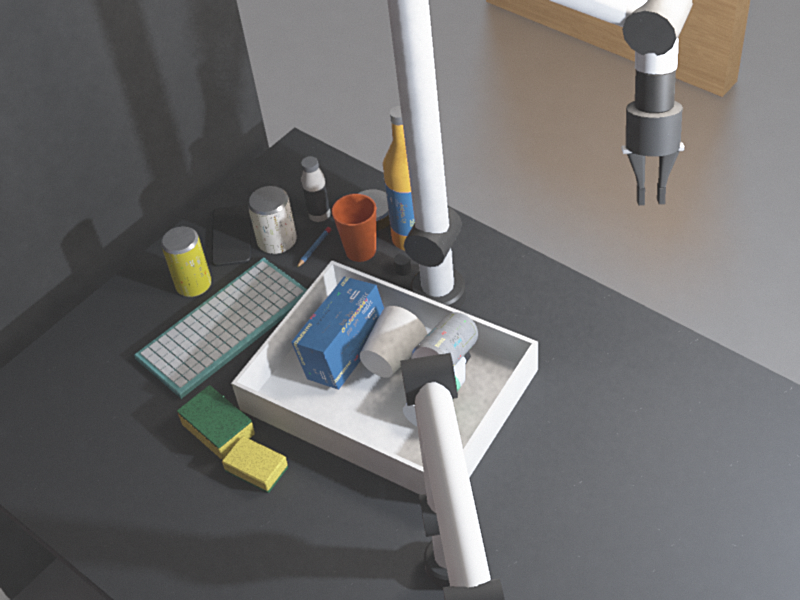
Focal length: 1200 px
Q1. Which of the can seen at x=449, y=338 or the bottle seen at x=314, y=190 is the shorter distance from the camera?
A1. can

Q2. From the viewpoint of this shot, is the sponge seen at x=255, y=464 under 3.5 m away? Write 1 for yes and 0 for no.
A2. 1

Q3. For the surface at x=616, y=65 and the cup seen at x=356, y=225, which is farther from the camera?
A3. surface at x=616, y=65

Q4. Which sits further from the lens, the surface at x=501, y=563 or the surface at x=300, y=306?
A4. surface at x=300, y=306

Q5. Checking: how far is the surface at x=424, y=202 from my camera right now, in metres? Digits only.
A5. 1.91

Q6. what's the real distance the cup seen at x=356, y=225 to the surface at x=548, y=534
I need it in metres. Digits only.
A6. 0.65

